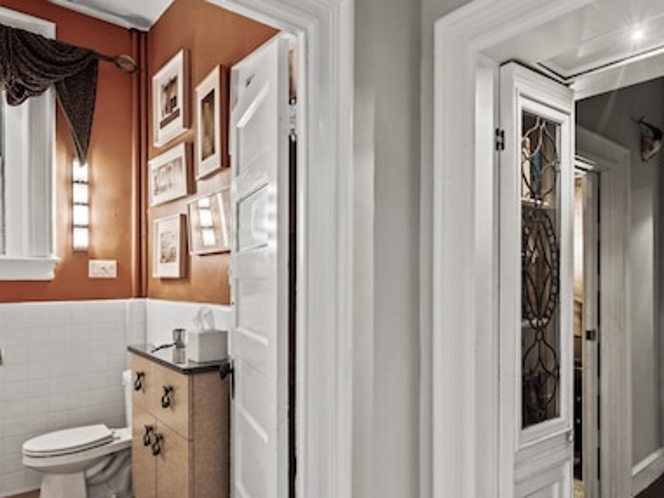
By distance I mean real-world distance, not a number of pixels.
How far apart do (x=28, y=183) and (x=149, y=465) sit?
1.96 metres

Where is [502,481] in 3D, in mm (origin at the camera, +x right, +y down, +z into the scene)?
(564, 768, 1603)

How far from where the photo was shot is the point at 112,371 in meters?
3.71

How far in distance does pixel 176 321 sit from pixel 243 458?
1432mm

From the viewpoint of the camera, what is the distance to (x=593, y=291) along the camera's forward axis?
3021mm

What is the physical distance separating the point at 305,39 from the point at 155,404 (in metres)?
1.91

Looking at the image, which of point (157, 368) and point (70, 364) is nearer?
point (157, 368)

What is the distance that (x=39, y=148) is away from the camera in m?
3.61

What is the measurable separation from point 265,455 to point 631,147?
9.13 ft

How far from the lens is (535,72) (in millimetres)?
1775

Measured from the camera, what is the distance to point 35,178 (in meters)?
3.57

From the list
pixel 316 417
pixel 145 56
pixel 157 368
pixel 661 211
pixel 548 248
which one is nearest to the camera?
pixel 316 417

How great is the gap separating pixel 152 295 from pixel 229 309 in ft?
4.21

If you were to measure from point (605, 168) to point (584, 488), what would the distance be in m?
1.95

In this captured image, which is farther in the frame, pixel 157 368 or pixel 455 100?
pixel 157 368

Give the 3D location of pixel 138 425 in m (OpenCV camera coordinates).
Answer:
(-1.02, 0.96, 2.89)

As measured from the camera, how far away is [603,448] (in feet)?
9.39

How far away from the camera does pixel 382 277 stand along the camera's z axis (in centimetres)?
164

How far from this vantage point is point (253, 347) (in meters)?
1.93

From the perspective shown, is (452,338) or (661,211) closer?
(452,338)

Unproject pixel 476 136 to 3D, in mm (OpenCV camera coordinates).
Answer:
(454, -347, 1595)

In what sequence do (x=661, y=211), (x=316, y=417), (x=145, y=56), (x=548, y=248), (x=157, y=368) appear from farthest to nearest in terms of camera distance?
(x=145, y=56) > (x=661, y=211) > (x=157, y=368) > (x=548, y=248) > (x=316, y=417)

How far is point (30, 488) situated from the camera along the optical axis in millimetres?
3425
